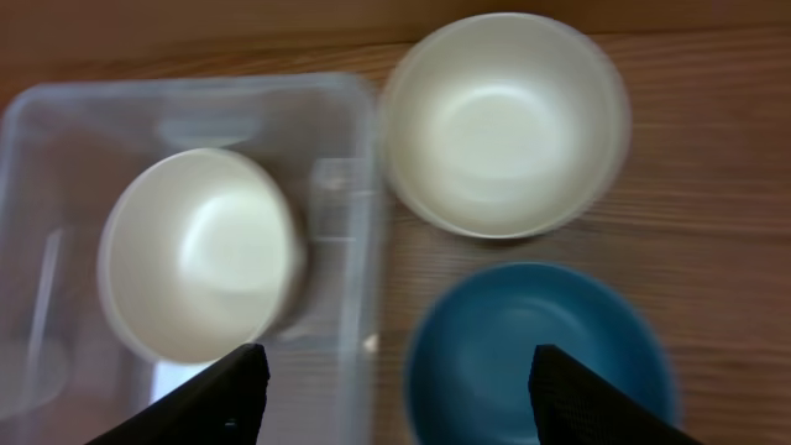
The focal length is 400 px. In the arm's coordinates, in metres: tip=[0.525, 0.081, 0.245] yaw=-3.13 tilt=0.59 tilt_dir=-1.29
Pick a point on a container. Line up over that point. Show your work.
Container: at (89, 131)
Spot straight below the gripper: (445, 305)
Gap right in the image ≈ -0.265 m
Gap up in the image ≈ 0.131 m
Image right, in the arm's axes = (cos(yaw), sin(yaw)) = (cos(-3.13), sin(-3.13)) = (-1.000, -0.012)
Image up, in the arm's axes = (-sin(yaw), cos(yaw)) = (0.012, -1.000)
Move = gap right * image right + gap up * image up = -0.265 * (-1.000, -0.012) + 0.131 * (0.012, -1.000) = (0.267, -0.128) m
Target = tip + move = (0.525, 0.081) + (0.267, -0.128) = (0.792, -0.047) m
Distance to move = sqrt(0.267^2 + (-0.128)^2) = 0.296 m
Lined up already (within 0.02 m)? 0.296 >= 0.02, so no
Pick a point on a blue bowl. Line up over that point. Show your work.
Blue bowl: at (525, 304)
Spot straight below the gripper: (445, 305)
Gap right in the image ≈ 0.064 m
Gap up in the image ≈ 0.000 m
Image right, in the arm's axes = (cos(yaw), sin(yaw)) = (cos(-3.13), sin(-3.13)) = (-1.000, -0.012)
Image up, in the arm's axes = (-sin(yaw), cos(yaw)) = (0.012, -1.000)
Move = gap right * image right + gap up * image up = 0.064 * (-1.000, -0.012) + 0.000 * (0.012, -1.000) = (-0.064, -0.001) m
Target = tip + move = (0.525, 0.081) + (-0.064, -0.001) = (0.461, 0.080) m
Distance to move = sqrt((-0.064)^2 + (-0.001)^2) = 0.064 m
Lined up already (within 0.02 m)? 0.064 >= 0.02, so no
